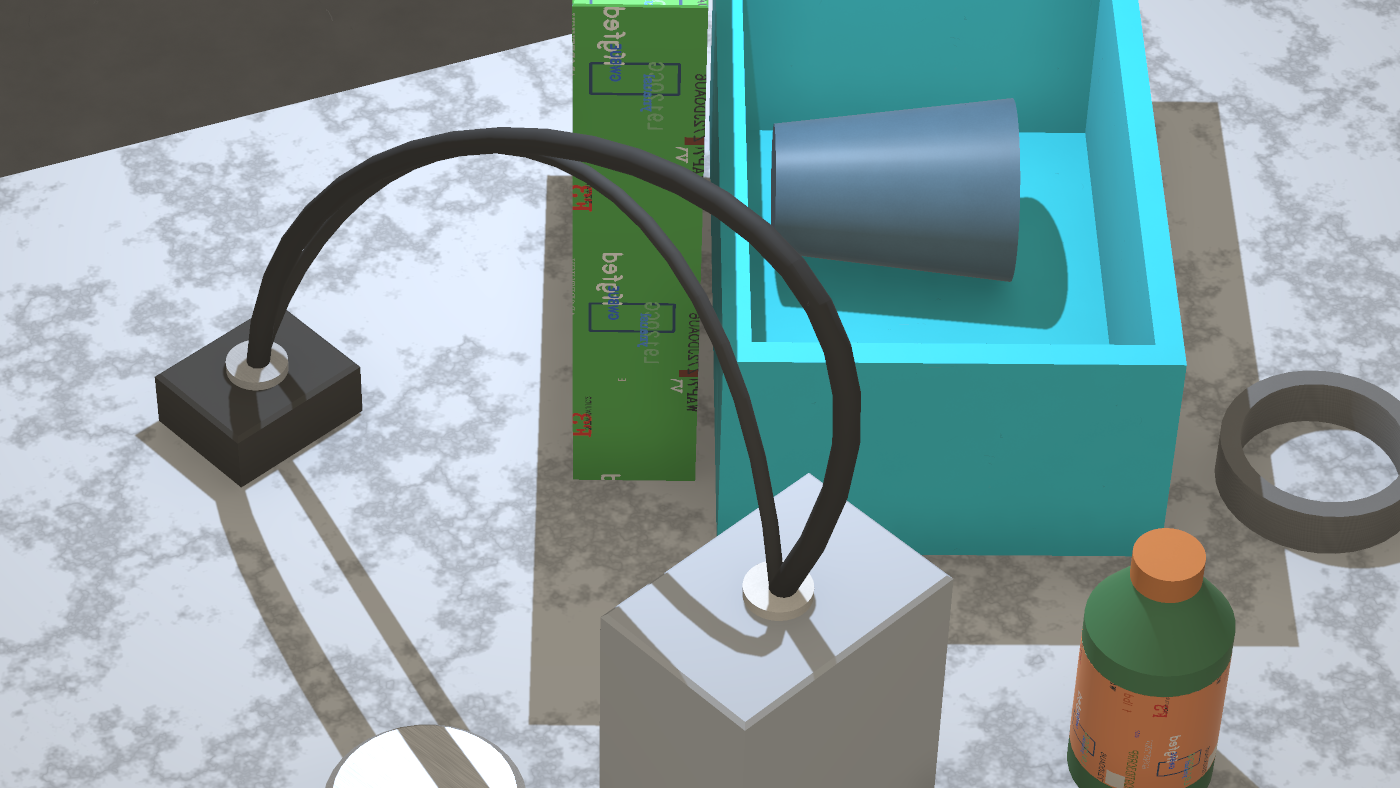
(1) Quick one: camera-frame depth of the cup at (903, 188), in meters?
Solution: 1.97 m
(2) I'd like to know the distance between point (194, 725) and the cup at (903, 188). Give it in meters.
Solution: 0.42 m
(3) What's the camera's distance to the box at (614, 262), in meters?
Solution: 1.84 m
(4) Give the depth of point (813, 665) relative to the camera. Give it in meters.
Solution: 1.66 m
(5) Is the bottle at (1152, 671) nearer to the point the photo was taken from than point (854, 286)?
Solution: Yes
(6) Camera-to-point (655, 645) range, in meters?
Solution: 1.67 m
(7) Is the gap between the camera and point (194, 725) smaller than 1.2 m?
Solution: No
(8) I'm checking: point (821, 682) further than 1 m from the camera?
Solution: Yes
